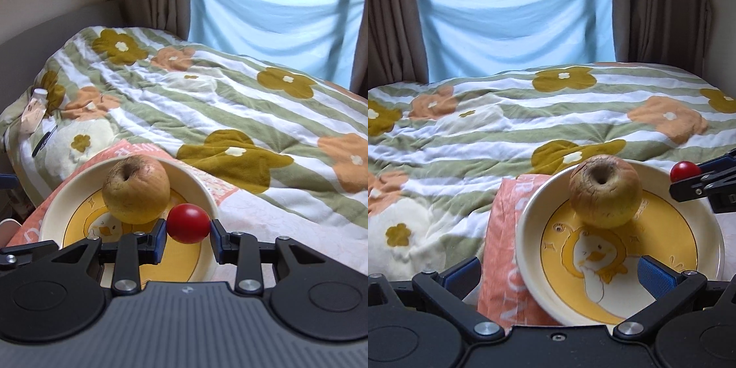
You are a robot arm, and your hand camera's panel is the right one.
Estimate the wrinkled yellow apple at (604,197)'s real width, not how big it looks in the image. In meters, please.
about 0.067 m
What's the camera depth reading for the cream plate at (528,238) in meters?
about 0.228 m
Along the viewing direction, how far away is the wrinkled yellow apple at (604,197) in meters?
about 0.209 m
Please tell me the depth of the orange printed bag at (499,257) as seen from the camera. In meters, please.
about 0.231 m
